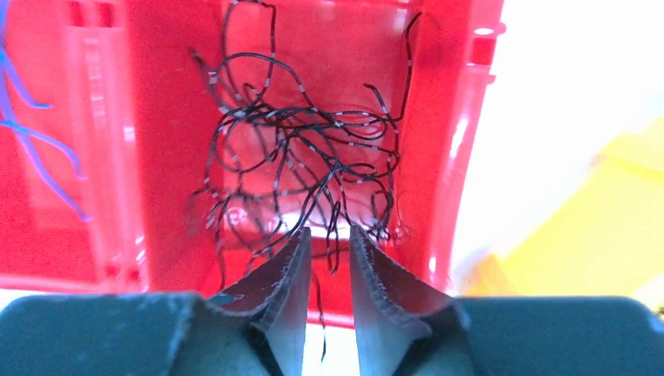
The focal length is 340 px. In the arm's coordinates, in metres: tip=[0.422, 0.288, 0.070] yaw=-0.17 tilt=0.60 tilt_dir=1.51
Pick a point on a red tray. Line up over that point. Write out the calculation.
Red tray: at (104, 64)
Going straight down, the gripper lands at: (334, 195)
Offset right in the picture ≈ -0.068 m
Offset up in the picture ≈ 0.067 m
Picture right, in the arm's axes = (cos(yaw), sin(yaw)) = (cos(-0.17), sin(-0.17)) = (0.986, -0.169)
Picture up, in the arm's axes = (-sin(yaw), cos(yaw)) = (0.169, 0.986)
Move = offset right * picture right + offset up * picture up = -0.068 * (0.986, -0.169) + 0.067 * (0.169, 0.986) = (-0.056, 0.078) m
New position = tip + move = (0.422, 0.288) + (-0.056, 0.078) = (0.366, 0.366) m
Distance to move = sqrt((-0.056)^2 + 0.078^2) = 0.096 m
Lined up already (within 0.02 m)? 0.096 >= 0.02, so no
